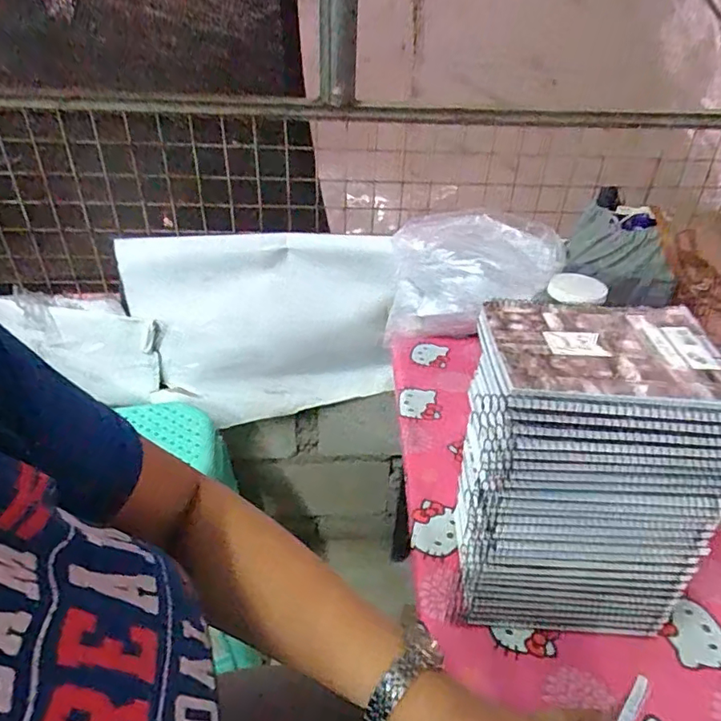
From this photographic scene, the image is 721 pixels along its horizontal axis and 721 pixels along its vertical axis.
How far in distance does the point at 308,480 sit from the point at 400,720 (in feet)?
3.327

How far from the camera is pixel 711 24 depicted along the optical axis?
1109 millimetres

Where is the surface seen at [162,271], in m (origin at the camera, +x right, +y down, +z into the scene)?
(-0.394, -0.177, 1.037)

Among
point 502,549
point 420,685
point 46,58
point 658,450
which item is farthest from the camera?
point 46,58

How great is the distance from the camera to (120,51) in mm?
918

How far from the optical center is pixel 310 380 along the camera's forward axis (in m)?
1.164

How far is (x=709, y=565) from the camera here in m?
0.616

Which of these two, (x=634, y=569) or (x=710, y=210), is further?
(x=710, y=210)

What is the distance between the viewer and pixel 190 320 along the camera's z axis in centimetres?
106.8

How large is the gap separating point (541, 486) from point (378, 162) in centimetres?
73.6

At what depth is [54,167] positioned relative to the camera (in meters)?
0.941

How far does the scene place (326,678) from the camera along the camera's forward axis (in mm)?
340

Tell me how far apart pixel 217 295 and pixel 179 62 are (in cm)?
42.5

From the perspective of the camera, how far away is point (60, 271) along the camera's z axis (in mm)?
1031

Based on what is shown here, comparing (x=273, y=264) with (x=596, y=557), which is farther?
(x=273, y=264)

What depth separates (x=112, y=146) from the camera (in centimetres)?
92.2

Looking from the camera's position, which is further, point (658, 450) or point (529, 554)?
point (529, 554)

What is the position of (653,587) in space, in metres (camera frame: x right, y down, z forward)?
(0.286, 0.222, 0.511)

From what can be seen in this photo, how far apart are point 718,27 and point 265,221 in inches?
40.95

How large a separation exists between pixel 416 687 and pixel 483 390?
0.672 feet

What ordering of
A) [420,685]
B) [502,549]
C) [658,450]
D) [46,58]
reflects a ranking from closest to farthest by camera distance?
[420,685]
[658,450]
[502,549]
[46,58]

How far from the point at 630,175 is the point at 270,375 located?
0.836 m

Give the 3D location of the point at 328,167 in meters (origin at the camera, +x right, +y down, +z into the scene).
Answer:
(-0.060, -0.365, 0.989)
